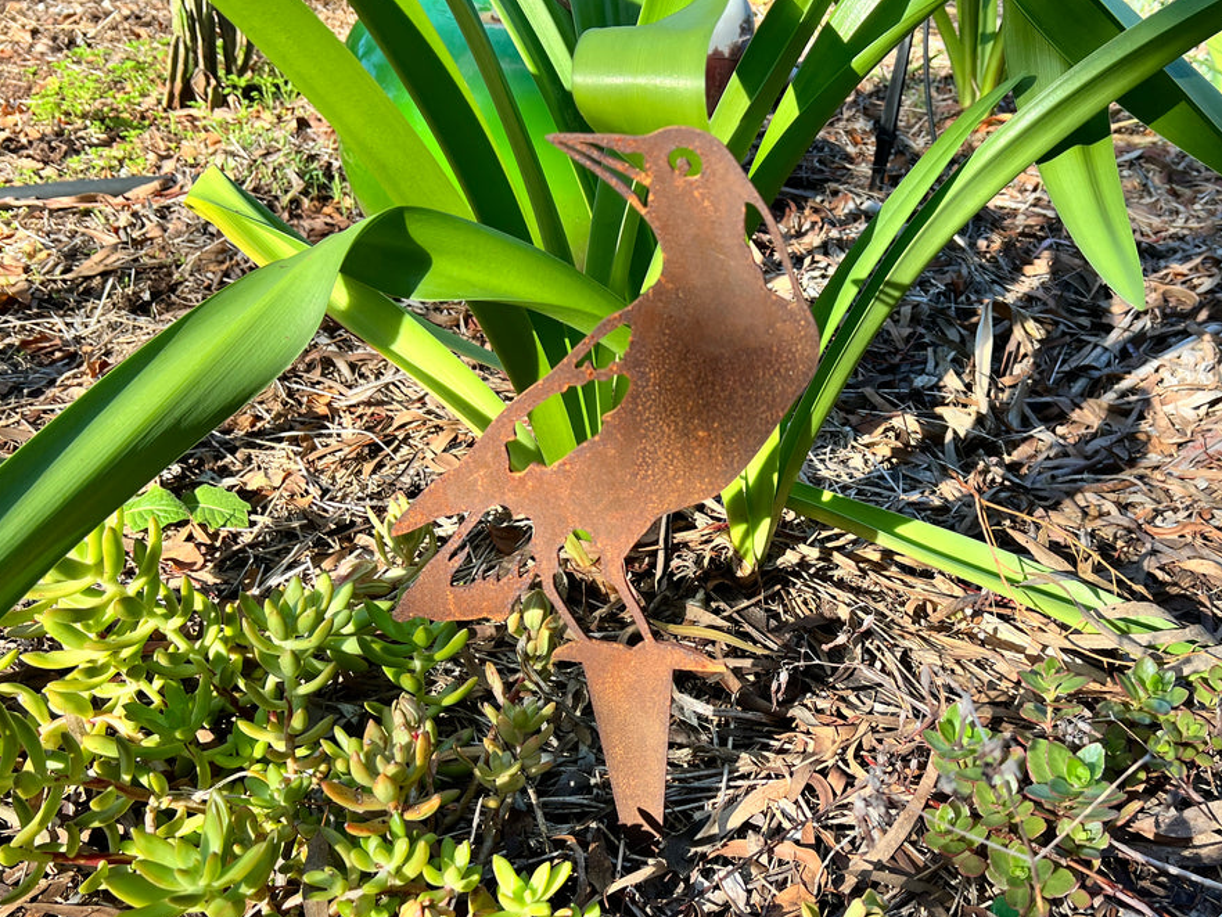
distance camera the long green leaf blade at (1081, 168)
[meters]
It's roughly 0.577 meters from the lens.

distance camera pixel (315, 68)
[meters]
It's roughly 0.473 meters from the lens.

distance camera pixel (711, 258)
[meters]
It's roughly 0.424 meters from the lens.

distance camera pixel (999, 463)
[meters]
It's roughly 0.771 meters from the lens.

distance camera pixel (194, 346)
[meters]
It's roughly 0.408 meters from the lens.

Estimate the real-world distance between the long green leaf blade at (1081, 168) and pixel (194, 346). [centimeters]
I get 40.6 centimeters.

